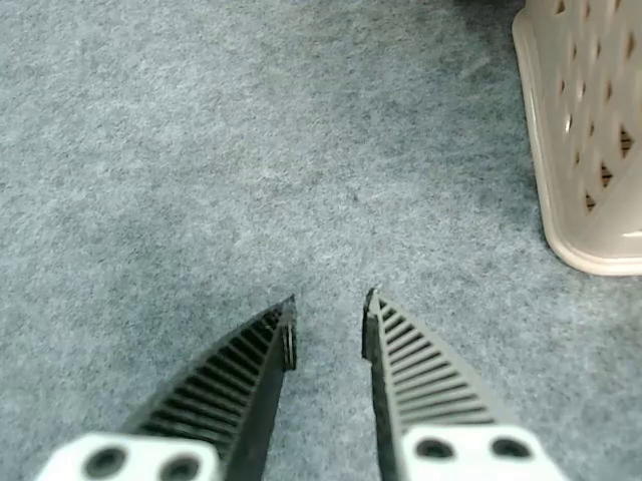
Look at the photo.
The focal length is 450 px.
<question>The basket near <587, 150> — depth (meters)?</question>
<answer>0.14 meters</answer>
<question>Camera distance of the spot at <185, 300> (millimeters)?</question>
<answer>187 millimeters</answer>
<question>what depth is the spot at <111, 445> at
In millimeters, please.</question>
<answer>75 millimeters</answer>
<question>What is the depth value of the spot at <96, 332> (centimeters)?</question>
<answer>19 centimeters</answer>
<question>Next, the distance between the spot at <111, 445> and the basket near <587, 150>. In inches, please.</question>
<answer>6 inches</answer>
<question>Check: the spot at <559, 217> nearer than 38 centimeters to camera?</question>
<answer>yes</answer>
